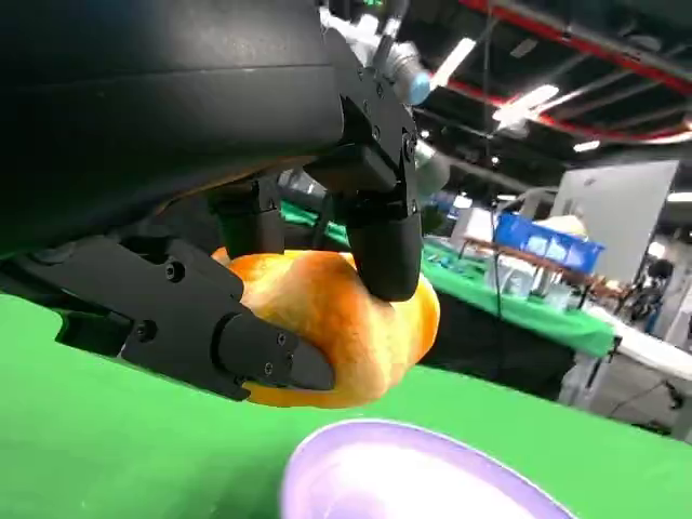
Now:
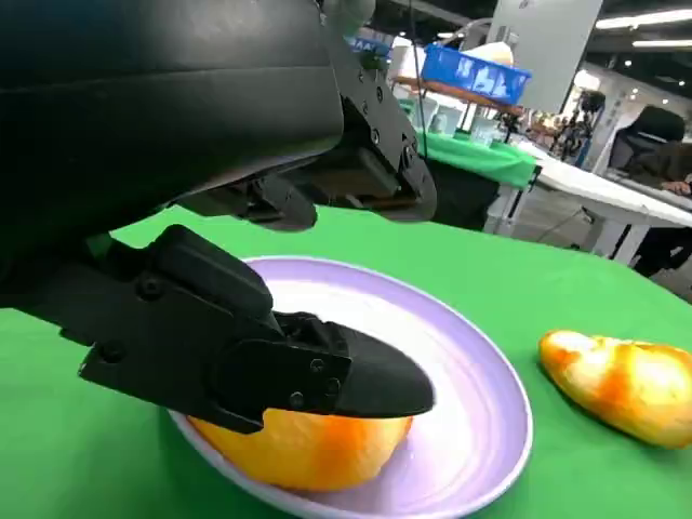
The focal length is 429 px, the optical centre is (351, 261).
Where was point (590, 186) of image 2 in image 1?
[675, 362]
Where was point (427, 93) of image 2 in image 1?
[500, 256]
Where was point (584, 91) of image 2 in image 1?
[649, 258]
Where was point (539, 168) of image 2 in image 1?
[618, 339]
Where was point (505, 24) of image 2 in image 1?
[571, 197]
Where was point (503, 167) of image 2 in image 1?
[579, 334]
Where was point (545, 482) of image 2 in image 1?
out of view
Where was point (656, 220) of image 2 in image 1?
out of view
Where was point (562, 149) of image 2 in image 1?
[630, 313]
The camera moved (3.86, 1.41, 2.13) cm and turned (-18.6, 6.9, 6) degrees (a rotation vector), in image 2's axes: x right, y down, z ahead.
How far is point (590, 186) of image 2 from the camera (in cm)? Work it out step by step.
Same point in image 1: (675, 362)
Lens distortion: small
Without the rotation = (675, 362) rotated by (18.6, -6.9, -6) degrees = (598, 190)
Shift in x = 598 - 590 = 8 px, too small to triangulate
Depth by eye ≈ 106.9 cm
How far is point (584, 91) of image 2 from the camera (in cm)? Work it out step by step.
Same point in image 1: (649, 258)
Lens distortion: small
Without the rotation = (649, 258) rotated by (18.6, -6.9, -6) degrees = (585, 90)
Shift in x = 585 - 584 = 1 px, too small to triangulate
Depth by eye ≈ 460.8 cm
